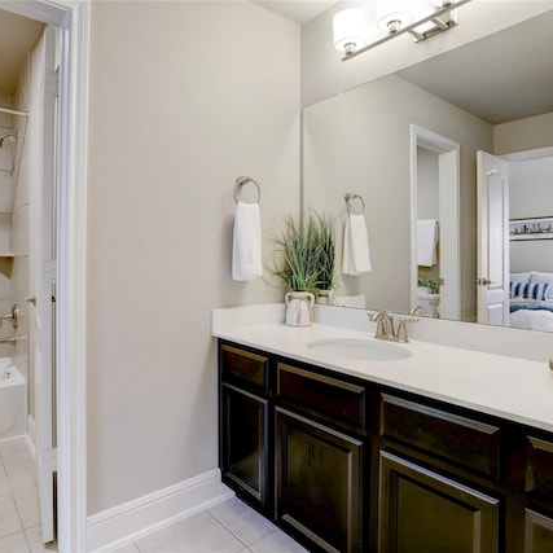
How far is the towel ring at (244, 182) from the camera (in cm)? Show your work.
Edges: (233, 191), (261, 191)
Actual size ≈ 14.3 cm
Size in the image = 261 − 233 = 28 px
Focal length ≈ 400 px
Distance from the camera = focal length × actual size ÷ size in the image = 400 × 14.3 ÷ 28 = 204.3 cm
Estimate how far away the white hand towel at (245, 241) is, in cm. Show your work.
Edges: (246, 202), (246, 281)
Actual size ≈ 37.9 cm
Size in the image = 281 − 202 = 79 px
Distance from the camera = focal length × actual size ÷ size in the image = 400 × 37.9 ÷ 79 = 191.9 cm
